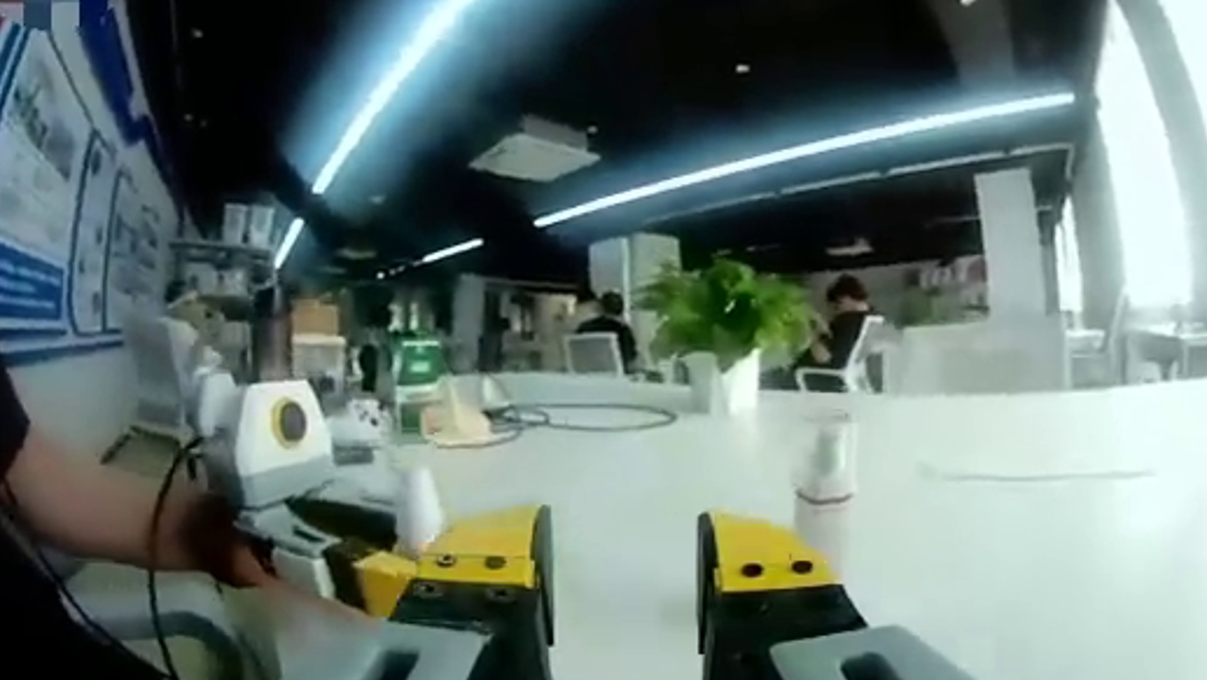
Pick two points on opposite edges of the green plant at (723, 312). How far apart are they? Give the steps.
Physical size ≈ 29.5 cm
Edge pixels: (660, 327), (803, 294)
Apparent size = √((803 - 660)² + (327 - 294)²) = 147 px
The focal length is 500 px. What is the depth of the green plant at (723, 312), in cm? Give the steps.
Distance = focal length · physical size / apparent size = 500 · 29.5 / 147 = 100.3 cm
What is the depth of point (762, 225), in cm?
567.8
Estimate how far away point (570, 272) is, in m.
5.773
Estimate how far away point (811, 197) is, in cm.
513.7
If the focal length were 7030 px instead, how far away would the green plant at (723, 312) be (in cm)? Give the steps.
Distance = focal length · physical size / apparent size = 7030 · 29.5 / 147 = 1410.8 cm
